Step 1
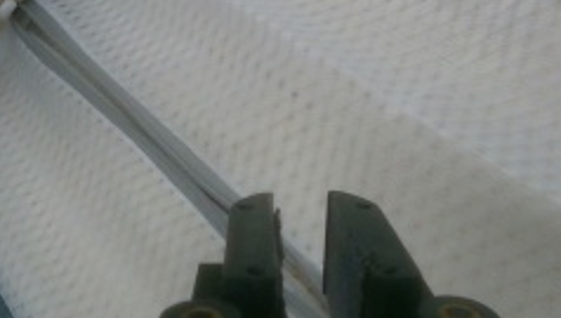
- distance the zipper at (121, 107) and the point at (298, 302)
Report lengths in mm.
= 112
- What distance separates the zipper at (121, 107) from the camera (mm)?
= 214
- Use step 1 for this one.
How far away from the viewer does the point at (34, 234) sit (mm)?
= 201
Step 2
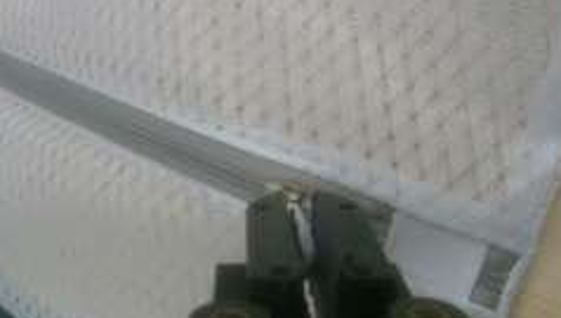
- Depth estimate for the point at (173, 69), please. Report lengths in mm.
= 191
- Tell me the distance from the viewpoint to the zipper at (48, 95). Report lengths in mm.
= 218
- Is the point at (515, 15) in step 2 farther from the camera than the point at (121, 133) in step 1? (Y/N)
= N
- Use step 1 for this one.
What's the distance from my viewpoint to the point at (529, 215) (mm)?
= 153
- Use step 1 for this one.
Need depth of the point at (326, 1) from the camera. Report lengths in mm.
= 203
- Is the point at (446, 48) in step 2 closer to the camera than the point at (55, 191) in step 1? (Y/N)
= Y
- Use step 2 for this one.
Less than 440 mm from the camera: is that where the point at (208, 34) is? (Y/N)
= Y
